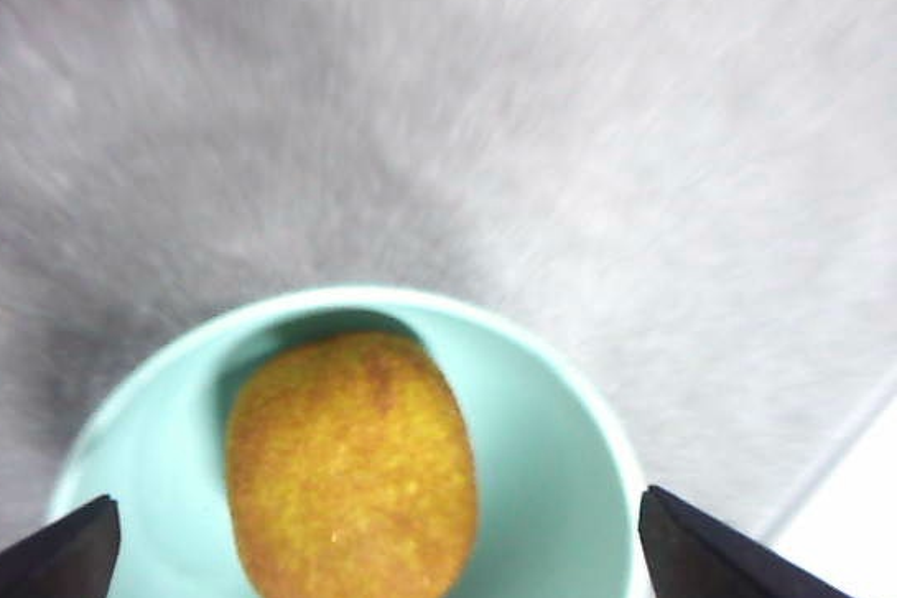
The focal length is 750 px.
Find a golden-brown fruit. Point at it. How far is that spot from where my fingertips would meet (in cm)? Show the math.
Where the fingertips would meet: at (389, 511), depth ≈ 12.3 cm
Golden-brown fruit: at (351, 485), depth ≈ 15.6 cm
Forward = object depth - fingertip depth = 15.6 - 12.3 = 3.3 cm
Right of the fingertips ≈ -0.8 cm
Down from the fingertips ≈ 0.2 cm
Straight-line distance = √(forward² + right² + down²) = √(3.3² + (-0.8)² + 0.2²) = 3.4 cm
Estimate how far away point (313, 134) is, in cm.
17.8
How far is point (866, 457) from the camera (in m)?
0.22
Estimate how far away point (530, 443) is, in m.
0.18
